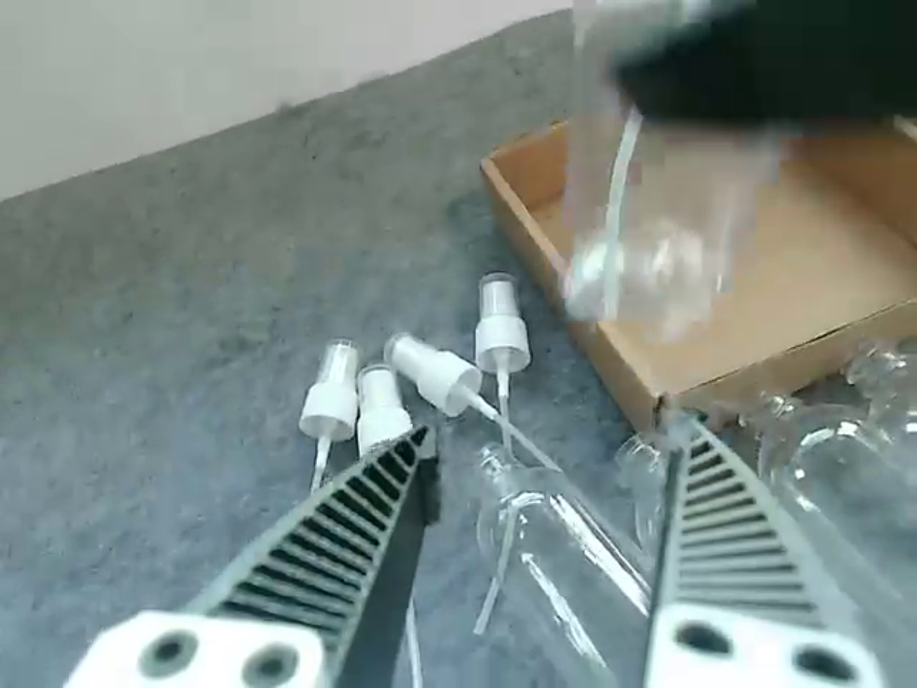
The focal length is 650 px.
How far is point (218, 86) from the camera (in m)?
0.424
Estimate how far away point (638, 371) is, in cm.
21.7
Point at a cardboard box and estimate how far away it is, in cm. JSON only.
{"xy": [826, 275], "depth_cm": 27.3}
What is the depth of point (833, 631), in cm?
7.5
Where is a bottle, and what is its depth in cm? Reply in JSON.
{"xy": [575, 574], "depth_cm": 22.4}
